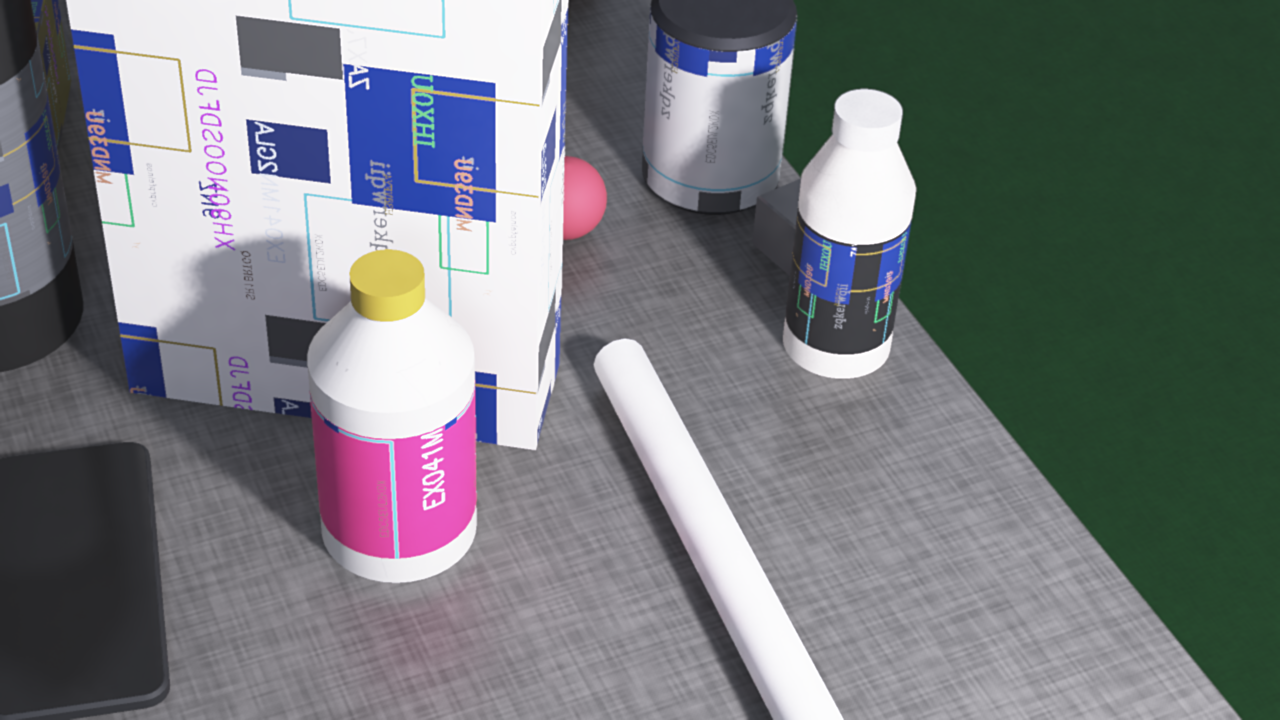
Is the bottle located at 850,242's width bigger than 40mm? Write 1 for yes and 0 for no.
1
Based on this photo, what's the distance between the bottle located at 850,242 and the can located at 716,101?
133mm.
